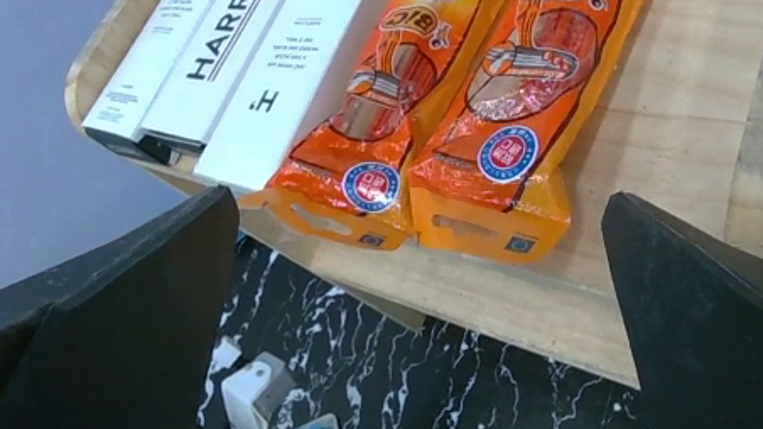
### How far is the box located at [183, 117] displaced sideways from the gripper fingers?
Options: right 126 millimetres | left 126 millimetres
left 126 millimetres

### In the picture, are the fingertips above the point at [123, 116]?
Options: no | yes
no

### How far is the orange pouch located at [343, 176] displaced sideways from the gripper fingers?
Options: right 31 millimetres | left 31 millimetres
left 31 millimetres

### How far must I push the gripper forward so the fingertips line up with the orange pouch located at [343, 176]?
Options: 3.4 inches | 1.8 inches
3.4 inches

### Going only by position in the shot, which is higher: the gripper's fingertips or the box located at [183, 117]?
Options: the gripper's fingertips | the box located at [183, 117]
the box located at [183, 117]

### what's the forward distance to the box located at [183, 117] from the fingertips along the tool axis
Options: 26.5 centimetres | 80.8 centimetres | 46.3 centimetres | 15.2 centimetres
15.2 centimetres

